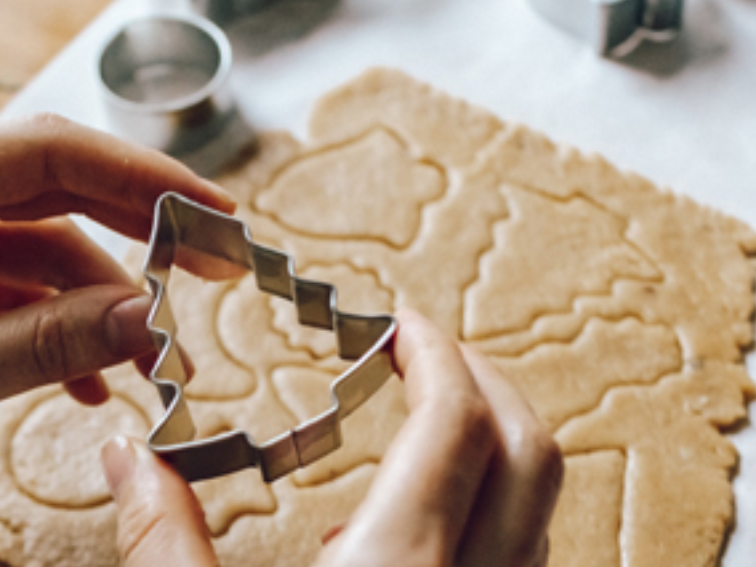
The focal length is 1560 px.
For the round cookie cutter at (174,89), the width is 0.046 m.
From the image, the width of the metal cookie cutter at (310,312) is estimated at 0.068 m.
In the comparison between the round cookie cutter at (174,89) and the metal cookie cutter at (310,312), the closer to the camera is the metal cookie cutter.
From the round cookie cutter at (174,89) to the metal cookie cutter at (310,312) it is 0.166 m.
